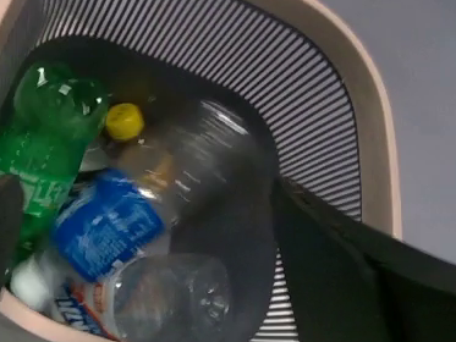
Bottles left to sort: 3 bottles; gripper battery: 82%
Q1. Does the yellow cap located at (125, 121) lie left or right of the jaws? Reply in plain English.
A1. The answer is left.

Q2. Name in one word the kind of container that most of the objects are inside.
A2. Basket

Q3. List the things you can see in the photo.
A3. Several plastic bottles, including a green one and some clear ones, and a yellow cap are in a slatted basket.

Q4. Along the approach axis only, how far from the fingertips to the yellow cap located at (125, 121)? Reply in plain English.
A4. Close to 20.5 cm.

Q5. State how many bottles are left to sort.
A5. 3 bottles

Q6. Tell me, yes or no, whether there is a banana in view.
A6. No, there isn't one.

